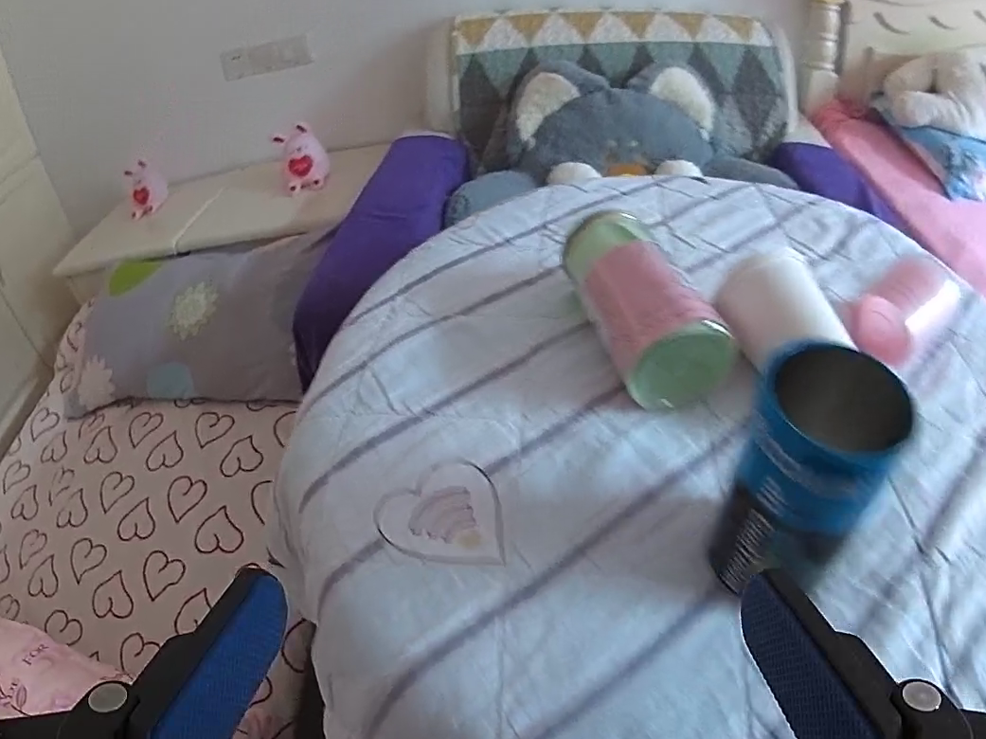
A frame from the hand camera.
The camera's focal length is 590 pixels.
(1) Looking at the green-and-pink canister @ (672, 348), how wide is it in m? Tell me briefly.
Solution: Somewhere near 0.061 meters.
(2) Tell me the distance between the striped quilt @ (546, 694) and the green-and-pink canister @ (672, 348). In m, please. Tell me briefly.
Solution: About 0.187 meters.
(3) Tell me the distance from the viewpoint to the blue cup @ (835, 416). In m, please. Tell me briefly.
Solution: Somewhere near 0.210 meters.
